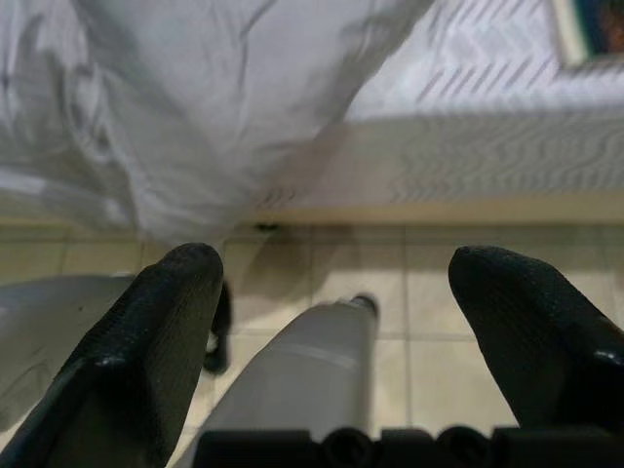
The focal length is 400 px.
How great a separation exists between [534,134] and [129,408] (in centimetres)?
45.1

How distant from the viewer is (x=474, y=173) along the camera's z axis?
481 mm

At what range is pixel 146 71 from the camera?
0.357 metres

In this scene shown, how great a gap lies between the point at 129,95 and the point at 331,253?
1.540 feet

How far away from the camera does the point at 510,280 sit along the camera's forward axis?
0.078m

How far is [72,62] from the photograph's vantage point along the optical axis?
1.249 ft

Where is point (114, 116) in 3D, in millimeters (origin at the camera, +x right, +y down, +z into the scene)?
(-186, -109, 376)

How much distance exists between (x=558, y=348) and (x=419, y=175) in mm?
443

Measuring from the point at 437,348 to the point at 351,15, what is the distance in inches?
22.29

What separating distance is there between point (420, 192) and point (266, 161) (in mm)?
249

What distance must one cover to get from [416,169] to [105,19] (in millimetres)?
348

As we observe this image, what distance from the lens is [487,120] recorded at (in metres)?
0.391

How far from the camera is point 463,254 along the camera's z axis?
0.332ft

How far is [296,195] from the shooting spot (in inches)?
20.30

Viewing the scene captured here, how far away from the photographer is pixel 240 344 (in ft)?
2.397

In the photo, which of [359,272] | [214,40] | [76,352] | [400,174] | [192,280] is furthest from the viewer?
[359,272]

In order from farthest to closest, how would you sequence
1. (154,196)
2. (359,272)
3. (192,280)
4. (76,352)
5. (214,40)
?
(359,272) → (154,196) → (214,40) → (192,280) → (76,352)

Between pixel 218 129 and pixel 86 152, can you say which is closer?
pixel 218 129

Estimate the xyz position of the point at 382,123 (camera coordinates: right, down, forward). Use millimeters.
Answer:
(73, -107, 395)

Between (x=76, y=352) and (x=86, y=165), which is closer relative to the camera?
(x=76, y=352)

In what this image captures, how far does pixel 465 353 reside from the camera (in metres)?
0.691

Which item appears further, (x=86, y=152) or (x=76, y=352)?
(x=86, y=152)

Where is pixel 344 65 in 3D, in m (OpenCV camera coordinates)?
(0.030, -0.143, 0.343)
